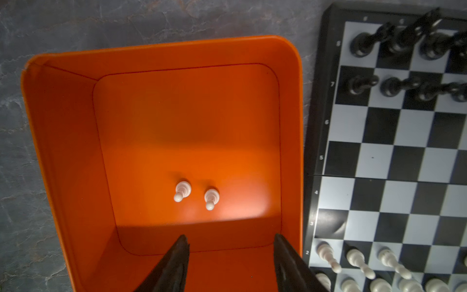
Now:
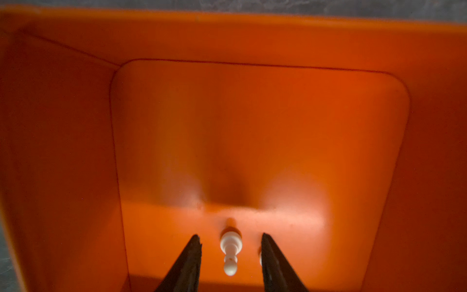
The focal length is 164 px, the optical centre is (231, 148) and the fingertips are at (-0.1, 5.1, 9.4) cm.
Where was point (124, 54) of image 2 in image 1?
[101, 73]
